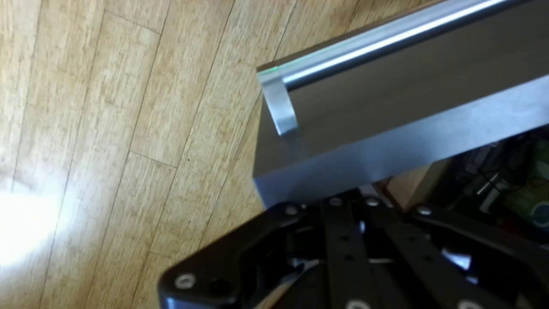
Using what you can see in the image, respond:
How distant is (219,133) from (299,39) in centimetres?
31.7

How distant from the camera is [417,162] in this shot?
0.124 m

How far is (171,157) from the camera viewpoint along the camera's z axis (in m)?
0.875

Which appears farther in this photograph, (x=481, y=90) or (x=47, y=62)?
(x=47, y=62)

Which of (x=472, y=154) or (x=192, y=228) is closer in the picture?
(x=472, y=154)

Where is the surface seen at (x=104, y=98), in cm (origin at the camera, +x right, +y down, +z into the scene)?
(-44.6, -14.8, 81.6)

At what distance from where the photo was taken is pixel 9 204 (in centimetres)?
91.7

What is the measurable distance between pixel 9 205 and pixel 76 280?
1.002 ft

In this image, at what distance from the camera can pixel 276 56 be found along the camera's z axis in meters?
0.785

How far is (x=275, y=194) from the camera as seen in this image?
130 millimetres

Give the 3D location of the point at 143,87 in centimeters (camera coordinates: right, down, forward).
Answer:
(-34.1, -17.5, 80.8)

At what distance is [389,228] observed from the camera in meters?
0.103

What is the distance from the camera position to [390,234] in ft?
0.325

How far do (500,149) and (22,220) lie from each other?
4.227 feet

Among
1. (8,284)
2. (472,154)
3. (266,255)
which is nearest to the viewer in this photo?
(266,255)

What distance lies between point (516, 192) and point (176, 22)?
2.870 feet

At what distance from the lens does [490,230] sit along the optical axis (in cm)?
10.8

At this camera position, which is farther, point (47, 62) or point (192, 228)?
point (192, 228)

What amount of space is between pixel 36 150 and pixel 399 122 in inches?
40.36

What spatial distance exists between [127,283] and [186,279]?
1.113 metres

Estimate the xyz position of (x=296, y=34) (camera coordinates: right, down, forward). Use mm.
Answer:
(47, -296, 769)

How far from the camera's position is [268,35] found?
76.8 cm

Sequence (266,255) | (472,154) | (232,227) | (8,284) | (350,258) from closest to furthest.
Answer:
(350,258)
(266,255)
(472,154)
(232,227)
(8,284)
